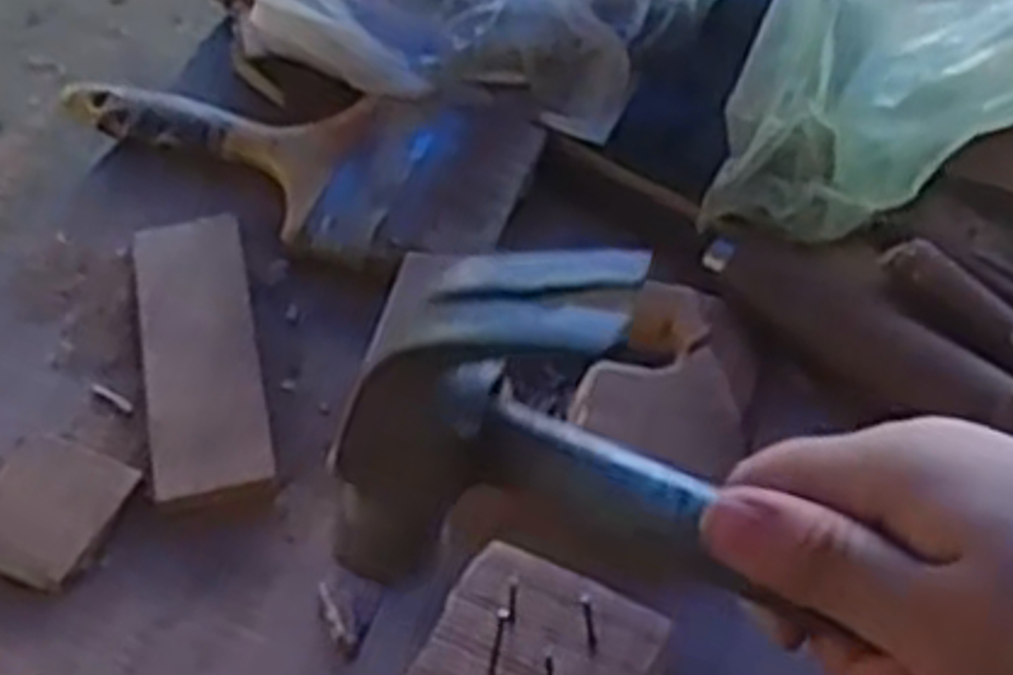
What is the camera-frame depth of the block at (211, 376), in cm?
57.9
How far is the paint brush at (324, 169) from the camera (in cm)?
66.1
